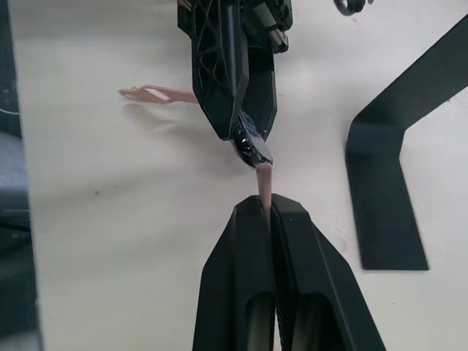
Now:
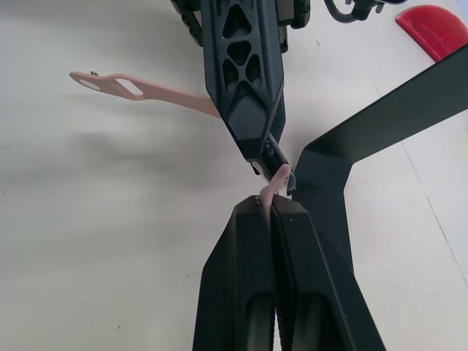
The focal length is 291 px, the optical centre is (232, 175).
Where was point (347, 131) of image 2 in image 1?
[395, 95]
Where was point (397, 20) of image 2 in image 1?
out of view
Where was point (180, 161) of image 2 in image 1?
[231, 148]
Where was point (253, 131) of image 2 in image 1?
moved
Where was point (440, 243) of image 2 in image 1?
out of view
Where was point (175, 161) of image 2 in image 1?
[227, 149]
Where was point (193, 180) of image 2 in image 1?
[245, 164]
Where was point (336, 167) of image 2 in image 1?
[389, 135]
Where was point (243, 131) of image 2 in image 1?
moved
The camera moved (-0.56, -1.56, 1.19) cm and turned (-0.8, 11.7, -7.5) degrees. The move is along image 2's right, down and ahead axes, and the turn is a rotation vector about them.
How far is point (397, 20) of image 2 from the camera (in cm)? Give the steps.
In image 1: out of view, so can't triangulate
Estimated depth ≈ 44.5 cm
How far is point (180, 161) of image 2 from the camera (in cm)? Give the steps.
In image 1: (231, 148)
Lens distortion: small
Without the rotation = (231, 148) rotated by (0.8, -11.7, 7.5) degrees = (175, 139)
Parallax in y = 139 − 161 = -22 px
Pixels from centre = 139 − 175 = -36 px
Depth = (focal length × move down − pixels from centre × move ahead) / parallax = (291 × (-1.56) − (-36) × 1.19) / (-22) = (-453.96 − (-42.84)) / (-22) = -411.12 / (-22) = 18.7 cm
